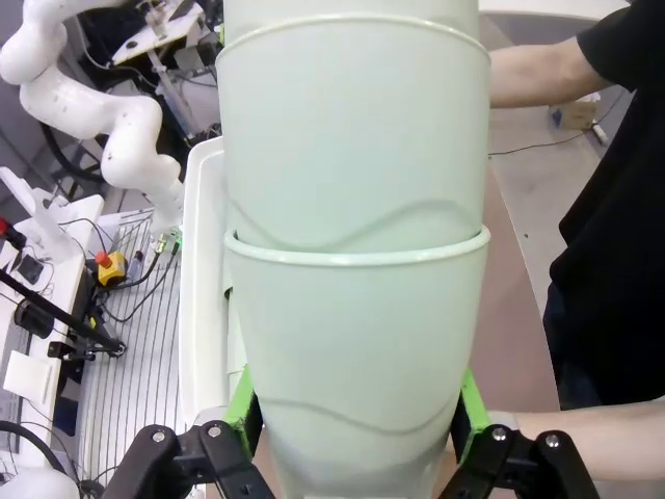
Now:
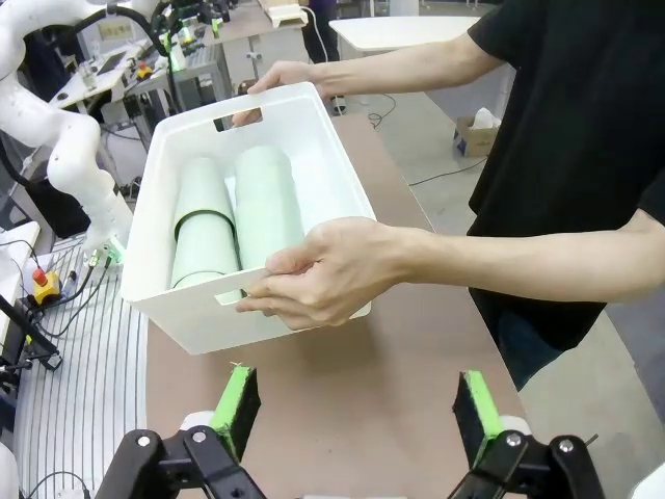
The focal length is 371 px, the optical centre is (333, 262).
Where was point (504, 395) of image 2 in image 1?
hidden
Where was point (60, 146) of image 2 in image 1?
[115, 139]
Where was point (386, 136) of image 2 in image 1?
hidden
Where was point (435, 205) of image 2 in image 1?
[525, 180]
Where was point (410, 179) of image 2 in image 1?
[499, 148]
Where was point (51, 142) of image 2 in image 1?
[106, 131]
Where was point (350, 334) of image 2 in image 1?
hidden
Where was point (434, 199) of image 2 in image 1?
[525, 173]
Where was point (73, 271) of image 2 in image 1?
[139, 251]
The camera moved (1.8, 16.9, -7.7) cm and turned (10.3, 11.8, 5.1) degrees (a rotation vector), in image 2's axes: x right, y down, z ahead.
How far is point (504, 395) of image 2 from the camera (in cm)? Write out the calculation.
Match in image 1: hidden, so can't triangulate
Estimated depth ≈ 52.6 cm
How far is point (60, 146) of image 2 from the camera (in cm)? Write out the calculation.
Match in image 1: (115, 139)
Lens distortion: too large to triangulate
Estimated depth ≈ 66.2 cm
